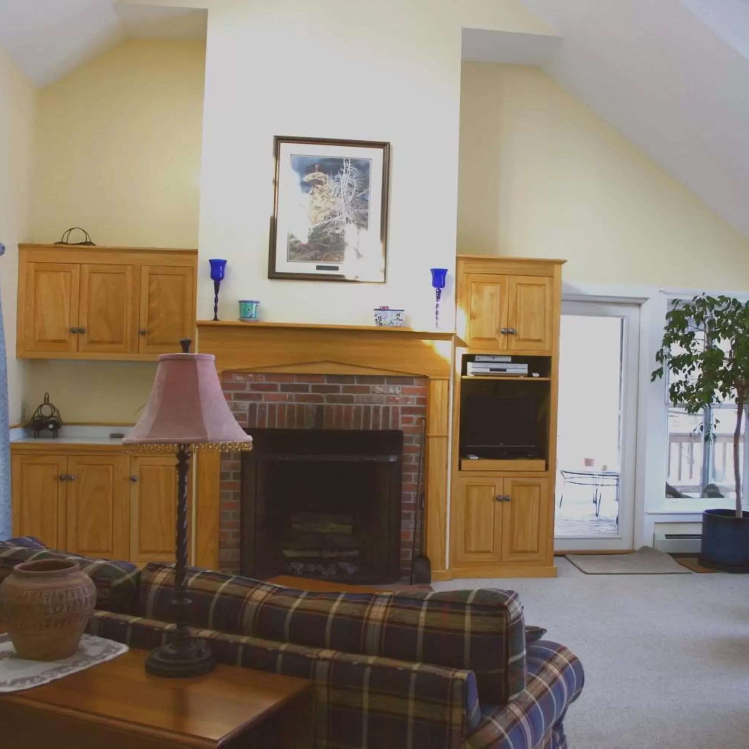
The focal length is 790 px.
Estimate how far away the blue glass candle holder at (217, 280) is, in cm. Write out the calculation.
Endpoints: (217, 258), (217, 320)
True span: about 38.7 cm
Span in the image = 320 - 258 = 62 px
Distance = focal length * true span / span in the image = 790 * 38.7 / 62 = 493.1 cm
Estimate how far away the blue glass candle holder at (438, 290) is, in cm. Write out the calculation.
Endpoints: (438, 267), (438, 327)
True span: about 39.2 cm
Span in the image = 327 - 267 = 60 px
Distance = focal length * true span / span in the image = 790 * 39.2 / 60 = 516.1 cm
